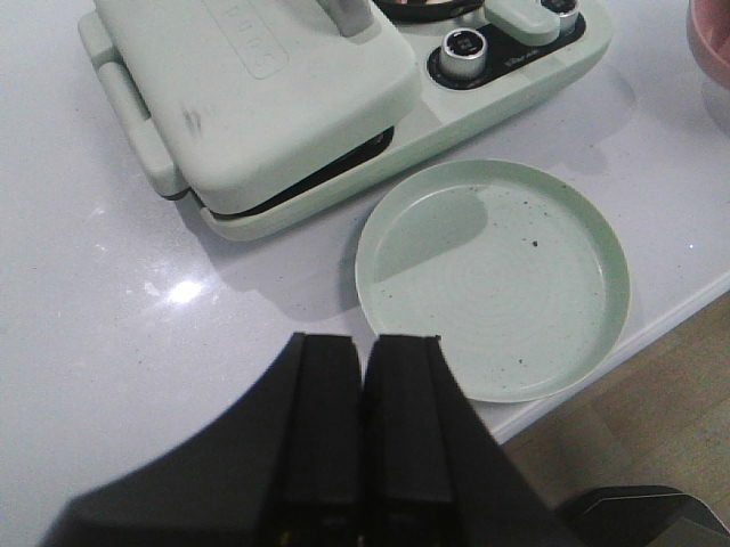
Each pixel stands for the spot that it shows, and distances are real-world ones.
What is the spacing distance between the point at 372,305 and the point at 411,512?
1.042 feet

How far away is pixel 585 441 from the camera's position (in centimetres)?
108.3

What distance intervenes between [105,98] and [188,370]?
0.273 meters

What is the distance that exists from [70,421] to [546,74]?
1.335ft

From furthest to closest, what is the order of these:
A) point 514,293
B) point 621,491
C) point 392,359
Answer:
point 621,491, point 514,293, point 392,359

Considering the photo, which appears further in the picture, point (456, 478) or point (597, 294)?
point (597, 294)

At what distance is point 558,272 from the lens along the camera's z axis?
39.5cm

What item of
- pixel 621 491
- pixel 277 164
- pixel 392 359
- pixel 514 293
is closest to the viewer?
pixel 392 359

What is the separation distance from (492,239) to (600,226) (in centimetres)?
7.5

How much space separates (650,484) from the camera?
1.039 metres

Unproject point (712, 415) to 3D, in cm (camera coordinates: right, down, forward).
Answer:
(67.3, 32.5, 109.6)

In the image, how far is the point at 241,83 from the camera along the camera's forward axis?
13.97 inches

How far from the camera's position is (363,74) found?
13.55 inches

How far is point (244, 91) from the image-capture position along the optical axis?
35.2 cm

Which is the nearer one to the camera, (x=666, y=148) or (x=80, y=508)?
(x=80, y=508)

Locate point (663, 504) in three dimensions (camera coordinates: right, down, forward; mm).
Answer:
(474, 409, 899)

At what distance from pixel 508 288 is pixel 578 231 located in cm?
7.0

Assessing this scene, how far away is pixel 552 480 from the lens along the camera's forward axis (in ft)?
3.448

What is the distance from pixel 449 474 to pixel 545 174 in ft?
1.226

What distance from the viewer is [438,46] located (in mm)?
431

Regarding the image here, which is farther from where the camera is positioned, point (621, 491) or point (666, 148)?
point (621, 491)

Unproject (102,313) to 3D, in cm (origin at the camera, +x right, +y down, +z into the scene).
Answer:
(-18.8, 4.7, 40.2)

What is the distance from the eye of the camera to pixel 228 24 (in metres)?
0.378
